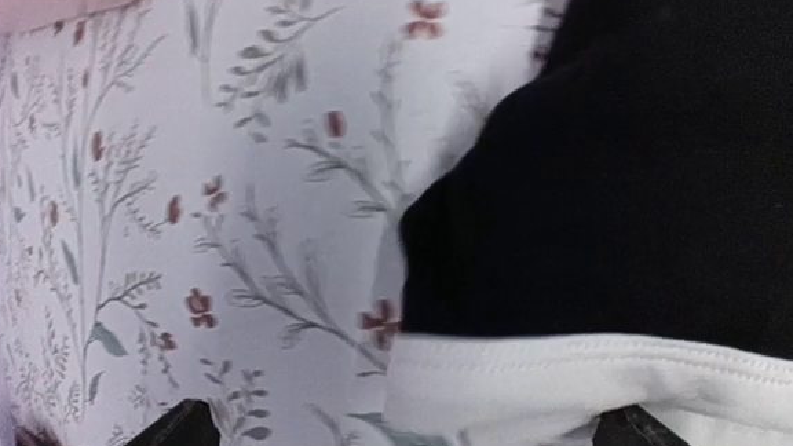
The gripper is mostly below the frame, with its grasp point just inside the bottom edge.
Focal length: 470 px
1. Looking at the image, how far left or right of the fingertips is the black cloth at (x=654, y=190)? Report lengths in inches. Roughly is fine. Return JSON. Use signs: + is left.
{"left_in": -2}
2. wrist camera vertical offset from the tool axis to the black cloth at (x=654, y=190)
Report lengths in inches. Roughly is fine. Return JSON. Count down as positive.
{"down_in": -2}
